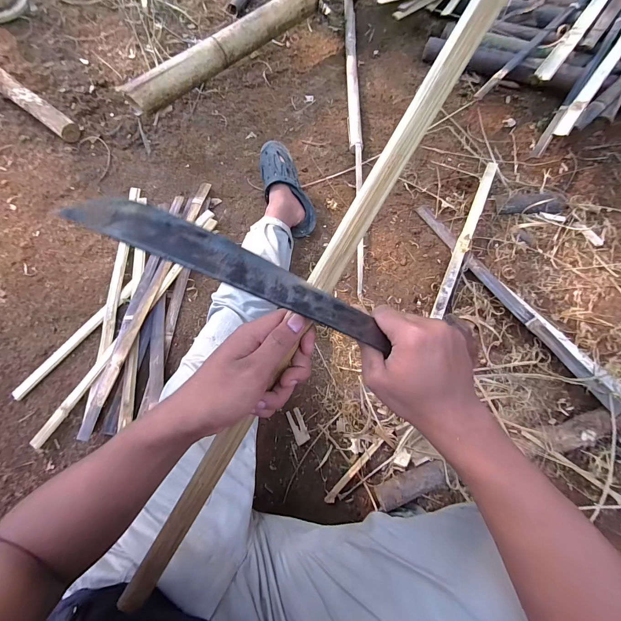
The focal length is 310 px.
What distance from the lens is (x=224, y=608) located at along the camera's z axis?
1.135 ft

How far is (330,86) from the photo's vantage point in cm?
104.0

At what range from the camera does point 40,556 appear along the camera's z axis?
0.247 m

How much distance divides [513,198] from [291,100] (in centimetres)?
78.0

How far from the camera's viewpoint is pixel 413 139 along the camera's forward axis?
0.790ft

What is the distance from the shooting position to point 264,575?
1.313 feet

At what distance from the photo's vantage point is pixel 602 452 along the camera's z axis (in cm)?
65.2

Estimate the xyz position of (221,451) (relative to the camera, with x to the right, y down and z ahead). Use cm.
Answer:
(-8.3, 12.8, 28.7)

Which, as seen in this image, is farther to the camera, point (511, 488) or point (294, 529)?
point (294, 529)

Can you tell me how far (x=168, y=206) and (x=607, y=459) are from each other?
1.186m

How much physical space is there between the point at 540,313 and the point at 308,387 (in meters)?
0.628

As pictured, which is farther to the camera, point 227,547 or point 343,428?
point 343,428

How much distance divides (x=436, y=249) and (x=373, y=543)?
701 mm

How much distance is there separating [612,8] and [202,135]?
1.409 m

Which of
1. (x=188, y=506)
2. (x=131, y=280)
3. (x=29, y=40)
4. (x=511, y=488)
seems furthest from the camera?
(x=29, y=40)

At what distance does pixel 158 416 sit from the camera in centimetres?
23.6

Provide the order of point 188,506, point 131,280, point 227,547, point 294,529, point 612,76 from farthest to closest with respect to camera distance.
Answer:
point 612,76, point 131,280, point 294,529, point 227,547, point 188,506

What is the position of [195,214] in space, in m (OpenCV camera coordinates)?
(-0.337, -0.282, 0.873)

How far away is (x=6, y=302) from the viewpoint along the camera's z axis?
78.0 cm

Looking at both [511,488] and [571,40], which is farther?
[571,40]

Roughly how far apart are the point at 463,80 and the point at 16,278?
59.79 inches

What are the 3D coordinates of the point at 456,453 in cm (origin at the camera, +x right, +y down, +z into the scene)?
(11.4, 11.2, 25.1)

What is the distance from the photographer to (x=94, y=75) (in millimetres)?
1017
